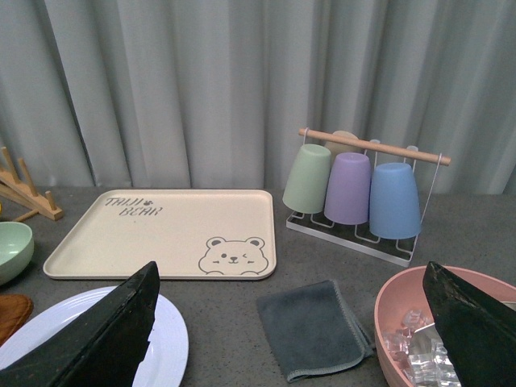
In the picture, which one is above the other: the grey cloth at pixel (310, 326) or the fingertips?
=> the fingertips
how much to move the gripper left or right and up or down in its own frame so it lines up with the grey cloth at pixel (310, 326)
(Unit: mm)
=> right 60 mm and down 290 mm
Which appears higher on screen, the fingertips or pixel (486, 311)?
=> the fingertips
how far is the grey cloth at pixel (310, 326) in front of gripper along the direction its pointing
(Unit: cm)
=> 20.5 cm
